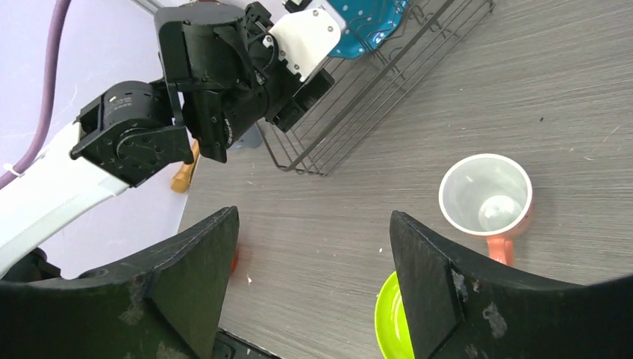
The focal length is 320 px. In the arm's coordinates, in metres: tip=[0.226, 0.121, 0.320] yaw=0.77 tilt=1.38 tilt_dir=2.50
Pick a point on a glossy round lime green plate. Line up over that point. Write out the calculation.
Glossy round lime green plate: pixel (390, 319)
Spot straight below the gripper: (481, 286)
Gap right in the picture ≈ -0.116 m
Gap up in the picture ≈ -0.034 m
Picture right, in the arm's axes = (cos(yaw), sin(yaw)) = (cos(0.77), sin(0.77)) = (0.718, 0.696)
Picture up, in the arm's axes = (-sin(yaw), cos(yaw)) = (-0.696, 0.718)
Move = gap right × picture right + gap up × picture up = -0.116 × (0.718, 0.696) + (-0.034) × (-0.696, 0.718) = (-0.060, -0.105) m
Goal = tip + move = (0.226, 0.121) + (-0.060, -0.105) = (0.166, 0.016) m
Length of the move = √((-0.060)² + (-0.105)²) = 0.121 m
Lined up before the move (within 0.02 m)? 0.121 ≥ 0.02, so no
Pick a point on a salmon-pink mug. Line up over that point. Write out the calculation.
Salmon-pink mug: pixel (487, 185)
Spot straight below the gripper: (481, 286)
Gap right in the picture ≈ 0.036 m
Gap up in the picture ≈ 0.103 m
Picture right, in the arm's axes = (cos(yaw), sin(yaw)) = (cos(0.77), sin(0.77)) = (0.718, 0.696)
Picture up, in the arm's axes = (-sin(yaw), cos(yaw)) = (-0.696, 0.718)
Move = gap right × picture right + gap up × picture up = 0.036 × (0.718, 0.696) + 0.103 × (-0.696, 0.718) = (-0.046, 0.099) m
Goal = tip + move = (0.226, 0.121) + (-0.046, 0.099) = (0.180, 0.220) m
Length of the move = √((-0.046)² + 0.099²) = 0.109 m
Lined up before the move (within 0.02 m)? 0.109 ≥ 0.02, so no
